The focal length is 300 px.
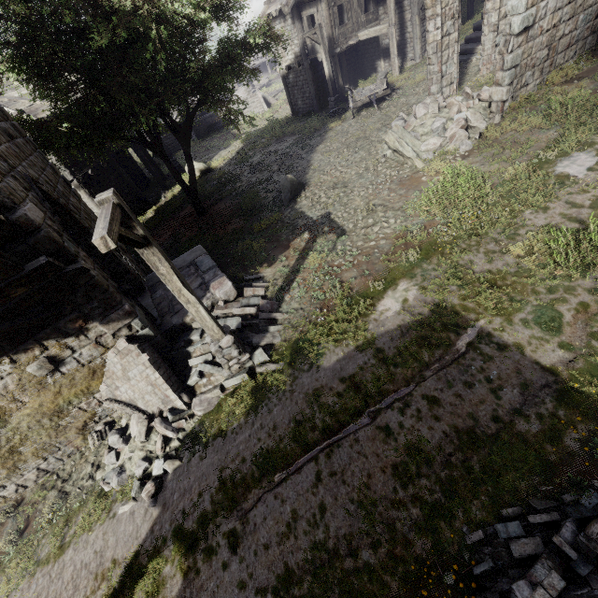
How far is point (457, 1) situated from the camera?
10.6m

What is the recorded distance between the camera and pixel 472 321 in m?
5.79

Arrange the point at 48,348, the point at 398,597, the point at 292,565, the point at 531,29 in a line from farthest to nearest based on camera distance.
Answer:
the point at 531,29 > the point at 48,348 > the point at 292,565 > the point at 398,597

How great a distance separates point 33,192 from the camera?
6.20 metres

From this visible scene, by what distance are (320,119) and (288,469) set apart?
20.3m

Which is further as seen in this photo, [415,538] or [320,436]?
[320,436]

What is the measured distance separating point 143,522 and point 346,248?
8093mm

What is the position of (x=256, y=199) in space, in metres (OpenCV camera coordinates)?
(-1.95, -4.56, 13.70)

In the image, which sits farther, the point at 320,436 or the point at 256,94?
the point at 256,94

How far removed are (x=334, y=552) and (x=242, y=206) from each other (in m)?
12.8

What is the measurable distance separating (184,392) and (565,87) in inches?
583

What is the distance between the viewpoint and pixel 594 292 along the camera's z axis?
531cm

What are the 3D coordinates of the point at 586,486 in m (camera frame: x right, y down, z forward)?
(3.81, 2.48, 3.96)

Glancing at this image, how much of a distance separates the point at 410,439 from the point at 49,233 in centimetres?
735

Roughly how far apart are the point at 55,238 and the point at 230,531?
243 inches

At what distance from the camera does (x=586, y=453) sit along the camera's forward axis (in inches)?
164

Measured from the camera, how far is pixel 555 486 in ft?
13.3

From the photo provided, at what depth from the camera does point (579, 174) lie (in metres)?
7.09

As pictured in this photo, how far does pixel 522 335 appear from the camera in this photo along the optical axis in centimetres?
536

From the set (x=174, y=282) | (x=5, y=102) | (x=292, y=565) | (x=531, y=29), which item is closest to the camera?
(x=292, y=565)

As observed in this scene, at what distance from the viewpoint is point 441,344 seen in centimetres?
588

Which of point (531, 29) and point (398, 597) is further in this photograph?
point (531, 29)

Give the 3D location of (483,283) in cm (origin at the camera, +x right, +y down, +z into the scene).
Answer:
(385, -32, 624)
